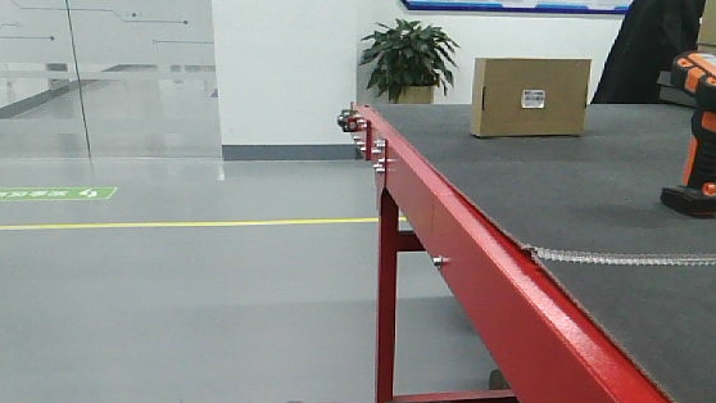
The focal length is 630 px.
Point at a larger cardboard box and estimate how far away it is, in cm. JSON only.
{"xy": [524, 95], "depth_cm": 129.4}
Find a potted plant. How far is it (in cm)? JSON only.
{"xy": [412, 53], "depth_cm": 398.3}
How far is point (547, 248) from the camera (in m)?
0.663
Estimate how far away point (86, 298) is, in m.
2.232
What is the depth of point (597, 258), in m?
0.637
